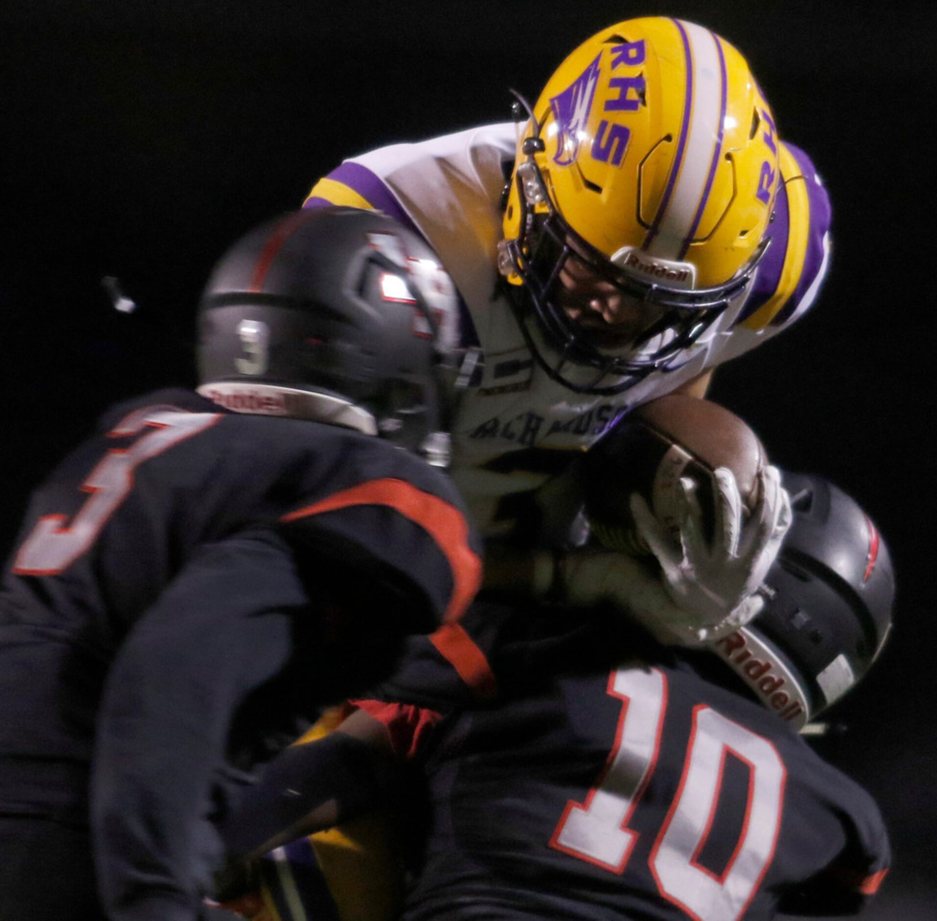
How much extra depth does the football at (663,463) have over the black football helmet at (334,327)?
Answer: 26 centimeters
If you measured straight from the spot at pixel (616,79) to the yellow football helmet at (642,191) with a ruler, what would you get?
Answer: 11 centimeters
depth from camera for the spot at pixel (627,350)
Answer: 154 centimeters
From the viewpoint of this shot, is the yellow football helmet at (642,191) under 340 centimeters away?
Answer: Yep
